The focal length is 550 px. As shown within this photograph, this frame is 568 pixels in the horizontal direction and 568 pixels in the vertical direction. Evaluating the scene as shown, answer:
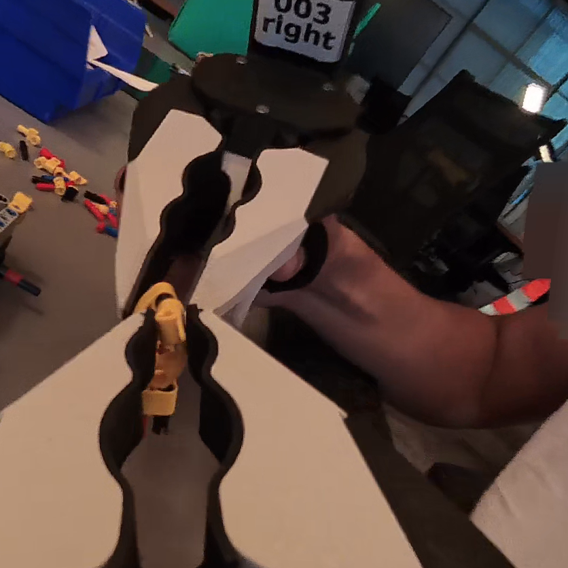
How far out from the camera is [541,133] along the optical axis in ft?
4.070

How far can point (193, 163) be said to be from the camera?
0.208 metres

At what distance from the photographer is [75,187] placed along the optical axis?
0.404 m

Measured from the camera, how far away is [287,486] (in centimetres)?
8.0

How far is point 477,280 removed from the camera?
4.023 meters

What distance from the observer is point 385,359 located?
433 mm

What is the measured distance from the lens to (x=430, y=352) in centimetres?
44.0

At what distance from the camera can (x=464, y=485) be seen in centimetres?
49.4

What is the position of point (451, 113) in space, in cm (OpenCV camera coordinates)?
(36.9, -38.4, 147.7)

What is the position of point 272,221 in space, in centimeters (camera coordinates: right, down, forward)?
(-0.6, -2.0, 19.2)

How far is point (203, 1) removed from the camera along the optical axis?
138.5 centimetres
